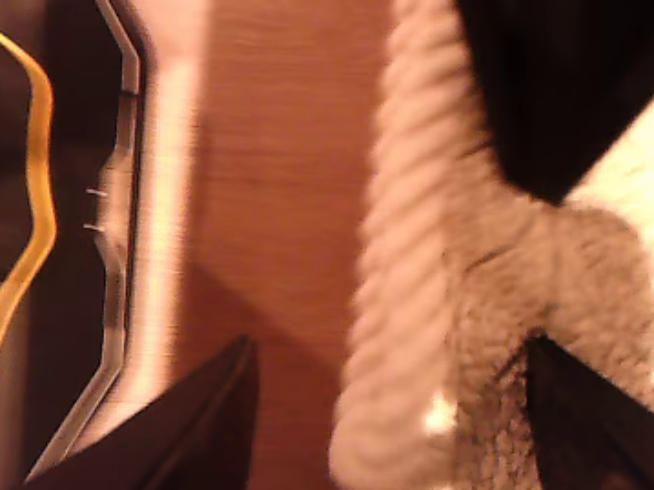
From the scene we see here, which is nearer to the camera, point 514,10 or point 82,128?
point 514,10

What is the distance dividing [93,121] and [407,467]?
0.667m

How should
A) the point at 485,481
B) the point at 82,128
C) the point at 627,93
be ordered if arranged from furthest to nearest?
the point at 82,128 → the point at 485,481 → the point at 627,93

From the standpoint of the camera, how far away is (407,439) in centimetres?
12.0

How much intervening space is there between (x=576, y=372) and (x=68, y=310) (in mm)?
674

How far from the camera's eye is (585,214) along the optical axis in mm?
129

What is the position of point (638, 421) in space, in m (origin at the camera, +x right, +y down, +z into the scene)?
(0.038, 0.021, 0.100)

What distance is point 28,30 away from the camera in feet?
2.351

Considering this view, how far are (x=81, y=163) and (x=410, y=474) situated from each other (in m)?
0.661

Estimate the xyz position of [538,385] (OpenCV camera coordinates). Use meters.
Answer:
(0.031, 0.020, 0.121)

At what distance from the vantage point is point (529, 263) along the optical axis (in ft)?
0.415

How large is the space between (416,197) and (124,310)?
2.135ft

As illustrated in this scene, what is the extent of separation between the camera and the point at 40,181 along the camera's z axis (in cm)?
72.1

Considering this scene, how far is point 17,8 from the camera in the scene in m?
0.714

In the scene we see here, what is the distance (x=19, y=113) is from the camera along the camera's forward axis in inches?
28.12

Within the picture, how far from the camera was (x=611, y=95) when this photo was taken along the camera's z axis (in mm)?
103

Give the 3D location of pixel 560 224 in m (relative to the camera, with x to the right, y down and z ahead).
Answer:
(0.037, -0.003, 0.128)

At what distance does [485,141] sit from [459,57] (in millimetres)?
13

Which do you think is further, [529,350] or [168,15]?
[168,15]

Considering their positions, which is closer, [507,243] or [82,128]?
[507,243]

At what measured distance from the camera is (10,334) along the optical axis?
0.726 m

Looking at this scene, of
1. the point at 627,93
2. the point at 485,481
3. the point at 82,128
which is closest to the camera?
the point at 627,93

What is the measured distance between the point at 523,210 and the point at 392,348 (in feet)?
0.097
